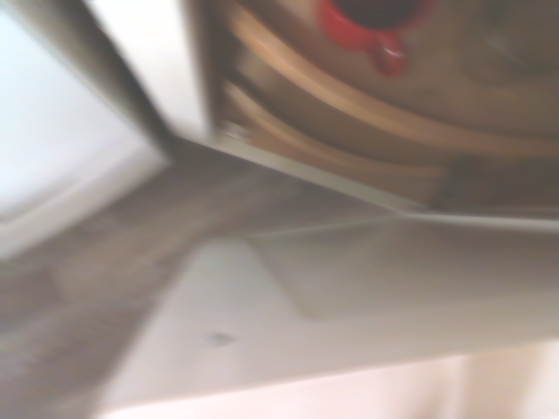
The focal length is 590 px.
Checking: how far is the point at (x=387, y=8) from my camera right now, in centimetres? 48.6 cm.
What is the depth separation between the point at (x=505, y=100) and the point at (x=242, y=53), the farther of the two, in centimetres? 27.3 cm.
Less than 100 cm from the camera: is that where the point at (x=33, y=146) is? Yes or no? Yes.
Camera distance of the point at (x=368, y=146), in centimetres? 80.7 cm.
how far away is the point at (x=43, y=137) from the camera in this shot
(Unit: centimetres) 45.3 cm.
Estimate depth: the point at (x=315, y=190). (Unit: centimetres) 94.0 cm.
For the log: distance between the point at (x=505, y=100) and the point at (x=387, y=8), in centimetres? 13.2 cm.
